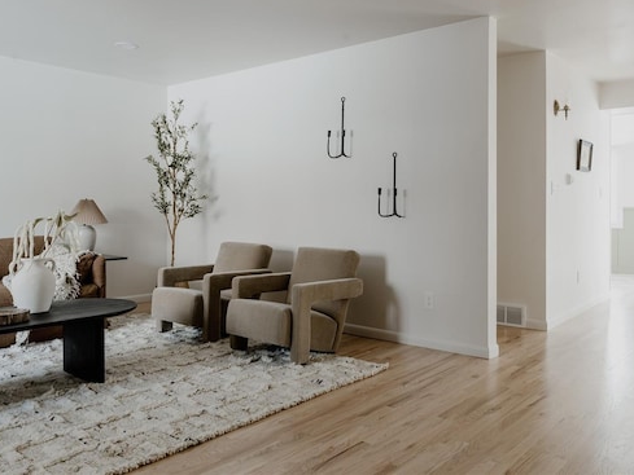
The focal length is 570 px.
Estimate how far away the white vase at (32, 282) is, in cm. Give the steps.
Edge pixels: (33, 257), (33, 314)
True size ≈ 33.3 cm
Size in pixels = 314 - 257 = 57 px
Distance from the camera = focal length * true size / size in pixels = 570 * 33.3 / 57 = 333.0 cm
